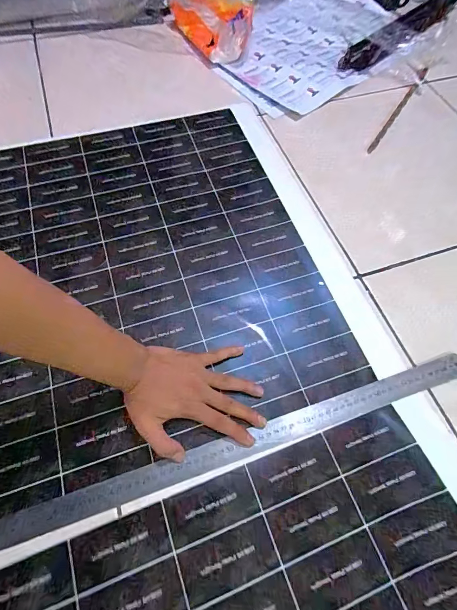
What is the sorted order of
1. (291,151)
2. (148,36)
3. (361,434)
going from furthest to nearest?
1. (148,36)
2. (291,151)
3. (361,434)

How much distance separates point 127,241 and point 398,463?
46.8 centimetres

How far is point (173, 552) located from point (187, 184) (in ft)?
1.709

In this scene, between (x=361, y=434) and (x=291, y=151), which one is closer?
(x=361, y=434)

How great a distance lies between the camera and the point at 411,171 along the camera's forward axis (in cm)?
61.0

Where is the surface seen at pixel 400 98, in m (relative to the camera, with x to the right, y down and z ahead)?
(0.361, -0.435, 0.711)

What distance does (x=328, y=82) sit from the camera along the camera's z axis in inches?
28.22

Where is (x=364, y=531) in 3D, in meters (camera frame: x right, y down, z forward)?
(0.145, 0.243, 0.368)

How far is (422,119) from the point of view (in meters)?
0.680

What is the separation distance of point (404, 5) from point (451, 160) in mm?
604

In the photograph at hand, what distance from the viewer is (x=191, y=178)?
0.593m

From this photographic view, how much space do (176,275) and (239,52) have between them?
0.562 meters

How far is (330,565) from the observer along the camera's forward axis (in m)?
0.353

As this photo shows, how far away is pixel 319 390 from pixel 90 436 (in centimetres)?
28.5

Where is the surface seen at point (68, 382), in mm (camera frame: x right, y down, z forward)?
(-201, 97, 418)

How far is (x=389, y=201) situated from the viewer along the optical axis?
0.586m

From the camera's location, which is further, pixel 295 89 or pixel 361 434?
pixel 295 89

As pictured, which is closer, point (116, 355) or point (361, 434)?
point (116, 355)

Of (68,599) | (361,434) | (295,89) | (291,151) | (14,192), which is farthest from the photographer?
(295,89)

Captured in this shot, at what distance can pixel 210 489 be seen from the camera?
376 mm

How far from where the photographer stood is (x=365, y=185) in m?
0.608

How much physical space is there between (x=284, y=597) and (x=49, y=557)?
240 millimetres

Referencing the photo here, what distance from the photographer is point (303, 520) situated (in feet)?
1.209
